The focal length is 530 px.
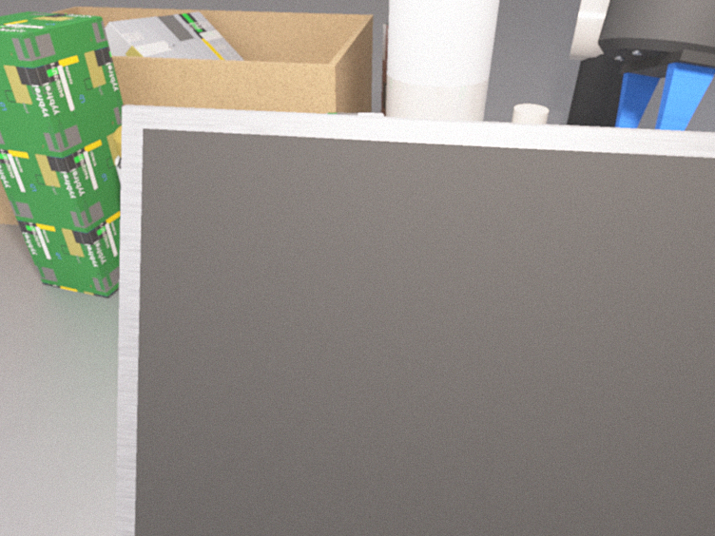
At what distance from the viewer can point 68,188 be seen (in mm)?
386

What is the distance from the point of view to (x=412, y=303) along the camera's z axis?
204 millimetres

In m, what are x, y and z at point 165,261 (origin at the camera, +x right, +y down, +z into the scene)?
(-0.078, -0.003, 0.214)

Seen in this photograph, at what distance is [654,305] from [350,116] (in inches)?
5.26

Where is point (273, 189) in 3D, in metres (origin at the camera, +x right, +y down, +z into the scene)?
(-0.033, -0.031, 0.206)

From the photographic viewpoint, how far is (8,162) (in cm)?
39.1

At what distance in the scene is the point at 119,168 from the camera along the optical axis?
14.07 inches

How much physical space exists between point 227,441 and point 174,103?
1.077 feet

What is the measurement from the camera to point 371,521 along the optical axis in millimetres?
216

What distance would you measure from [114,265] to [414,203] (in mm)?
330

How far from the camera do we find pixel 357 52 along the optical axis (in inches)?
20.57

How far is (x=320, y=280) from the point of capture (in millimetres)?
208

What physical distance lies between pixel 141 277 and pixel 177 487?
9.0cm

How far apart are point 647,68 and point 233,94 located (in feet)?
0.997

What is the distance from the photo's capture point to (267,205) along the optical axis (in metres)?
0.207

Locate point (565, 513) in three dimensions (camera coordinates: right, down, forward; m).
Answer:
(0.081, 0.096, 0.206)

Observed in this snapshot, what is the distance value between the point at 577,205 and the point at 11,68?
1.171 ft

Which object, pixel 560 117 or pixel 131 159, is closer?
pixel 131 159

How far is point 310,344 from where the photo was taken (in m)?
0.211
